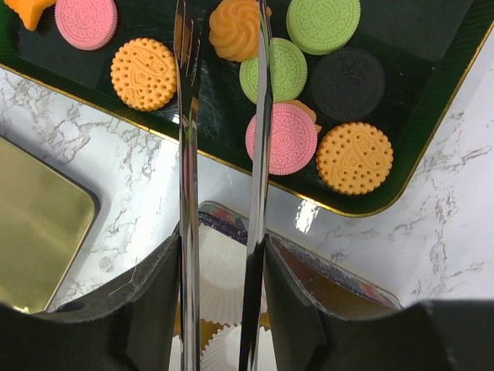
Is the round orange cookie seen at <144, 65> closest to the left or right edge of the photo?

left

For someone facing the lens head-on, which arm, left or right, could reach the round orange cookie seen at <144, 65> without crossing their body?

right

